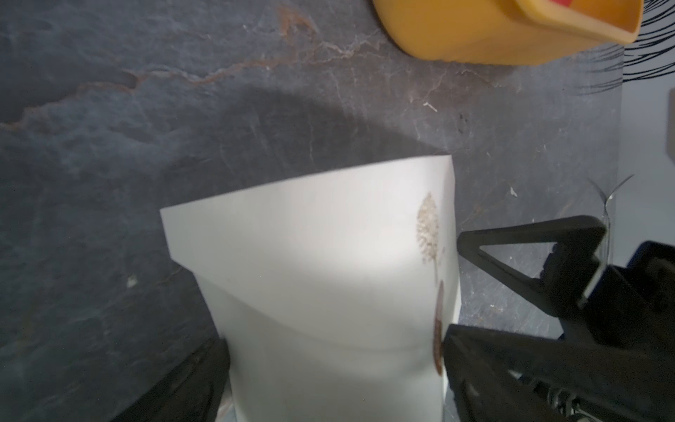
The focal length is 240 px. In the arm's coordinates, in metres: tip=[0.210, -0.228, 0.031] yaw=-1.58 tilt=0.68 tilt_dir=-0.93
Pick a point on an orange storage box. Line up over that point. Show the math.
Orange storage box: pixel (472, 31)
Spot straight below the gripper: (306, 318)
Error right in the picture ≈ 0.068 m
Error up in the picture ≈ 0.129 m
Picture right, in the arm's axes = (cos(yaw), sin(yaw)) = (cos(-1.58), sin(-1.58)) = (-0.009, -1.000)
Picture up, in the arm's axes = (-sin(yaw), cos(yaw)) = (1.000, -0.009)
Move = error right · picture right + error up · picture up = 0.068 · (-0.009, -1.000) + 0.129 · (1.000, -0.009) = (0.128, -0.069) m
Target = tip + move = (0.210, -0.228) + (0.128, -0.069) = (0.338, -0.297) m
Length of the move = √(0.128² + (-0.069)²) = 0.145 m
Lined up before the move (within 0.02 m)? 0.145 ≥ 0.02, so no
